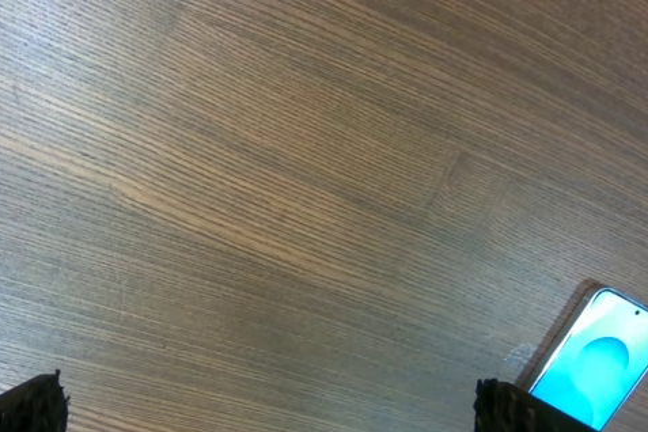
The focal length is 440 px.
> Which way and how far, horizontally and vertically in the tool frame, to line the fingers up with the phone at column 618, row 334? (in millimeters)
It's 221 mm to the right and 104 mm down in the gripper's frame.
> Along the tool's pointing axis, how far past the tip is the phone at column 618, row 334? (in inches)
The phone at column 618, row 334: 6.2 in.
